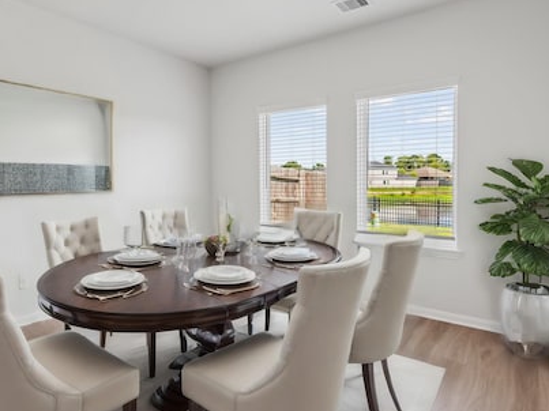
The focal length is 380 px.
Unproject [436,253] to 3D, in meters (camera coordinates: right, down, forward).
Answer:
(1.45, 0.43, 3.53)

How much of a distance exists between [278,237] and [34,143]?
7.67 ft

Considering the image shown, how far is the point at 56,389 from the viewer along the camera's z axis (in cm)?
132

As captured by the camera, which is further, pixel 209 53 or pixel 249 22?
pixel 209 53

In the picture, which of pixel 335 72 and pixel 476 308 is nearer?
pixel 476 308

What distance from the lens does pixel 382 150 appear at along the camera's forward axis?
12.6 feet

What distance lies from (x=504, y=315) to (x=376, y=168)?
66.3 inches

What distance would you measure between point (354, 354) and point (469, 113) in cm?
244

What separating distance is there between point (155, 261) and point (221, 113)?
3.18 meters

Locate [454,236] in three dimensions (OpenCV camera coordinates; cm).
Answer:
(160, 27, 350)

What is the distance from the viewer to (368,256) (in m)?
1.47

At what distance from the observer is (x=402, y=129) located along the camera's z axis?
3704 millimetres

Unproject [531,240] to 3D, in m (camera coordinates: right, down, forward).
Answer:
(1.69, 0.22, 2.61)

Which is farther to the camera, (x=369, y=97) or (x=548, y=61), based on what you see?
(x=369, y=97)

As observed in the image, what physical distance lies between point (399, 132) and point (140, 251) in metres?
2.67

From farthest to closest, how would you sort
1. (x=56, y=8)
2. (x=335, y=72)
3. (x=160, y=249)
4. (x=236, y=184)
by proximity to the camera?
(x=236, y=184) → (x=335, y=72) → (x=56, y=8) → (x=160, y=249)

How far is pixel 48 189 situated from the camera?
10.9 feet

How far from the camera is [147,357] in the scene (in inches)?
105

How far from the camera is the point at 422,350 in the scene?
293 centimetres

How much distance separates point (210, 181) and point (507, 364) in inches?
146

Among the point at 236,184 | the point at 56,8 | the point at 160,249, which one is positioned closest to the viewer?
the point at 160,249

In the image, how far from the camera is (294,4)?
3.25 metres

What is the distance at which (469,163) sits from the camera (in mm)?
3341
